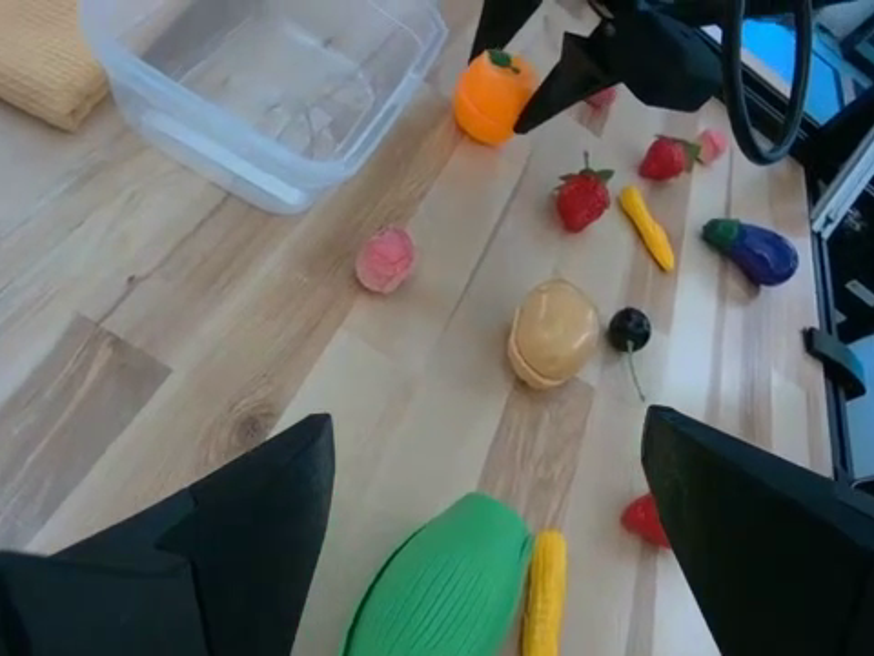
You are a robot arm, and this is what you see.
[request] Cropping slivers off the image's upper edge, which object is lost sooner, the strawberry at (581,192) or the fruit at (496,81)?
[reply] the fruit
[request] Would rotating the camera to the right push the strawberry at (581,192) further from the centre of view?
[reply] no
